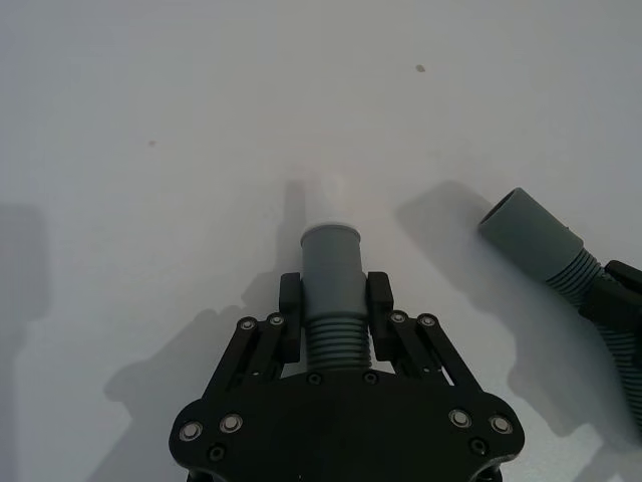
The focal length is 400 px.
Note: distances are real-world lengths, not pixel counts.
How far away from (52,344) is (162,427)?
0.048 meters

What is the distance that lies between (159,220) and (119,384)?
0.207 feet

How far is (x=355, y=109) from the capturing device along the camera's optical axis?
207 millimetres

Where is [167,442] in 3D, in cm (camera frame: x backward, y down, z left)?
(-13.8, 7.0, 5.4)

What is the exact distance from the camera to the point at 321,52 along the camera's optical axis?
0.212 metres

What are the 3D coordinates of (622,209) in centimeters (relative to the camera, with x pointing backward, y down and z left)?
(-23.1, -1.9, -17.8)

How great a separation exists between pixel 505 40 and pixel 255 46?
16.5cm

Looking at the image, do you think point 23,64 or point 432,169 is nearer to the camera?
point 23,64

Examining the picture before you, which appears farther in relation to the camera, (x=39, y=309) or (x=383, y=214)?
(x=383, y=214)

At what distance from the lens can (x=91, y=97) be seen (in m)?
0.168

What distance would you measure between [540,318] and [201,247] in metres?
0.166

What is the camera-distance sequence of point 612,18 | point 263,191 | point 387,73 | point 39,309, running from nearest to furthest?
1. point 39,309
2. point 263,191
3. point 387,73
4. point 612,18

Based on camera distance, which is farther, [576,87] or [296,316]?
[576,87]

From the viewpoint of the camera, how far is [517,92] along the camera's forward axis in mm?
240

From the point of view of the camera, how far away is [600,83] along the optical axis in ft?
0.858

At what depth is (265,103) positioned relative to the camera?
0.192 m

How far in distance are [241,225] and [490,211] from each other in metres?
0.127

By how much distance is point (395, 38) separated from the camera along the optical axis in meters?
0.230

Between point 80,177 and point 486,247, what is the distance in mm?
187

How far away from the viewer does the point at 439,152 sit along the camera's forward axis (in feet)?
0.692

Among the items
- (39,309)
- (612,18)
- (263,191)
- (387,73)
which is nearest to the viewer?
(39,309)

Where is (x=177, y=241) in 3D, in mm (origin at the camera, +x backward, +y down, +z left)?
(-160, 0, 58)

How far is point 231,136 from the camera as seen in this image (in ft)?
0.595
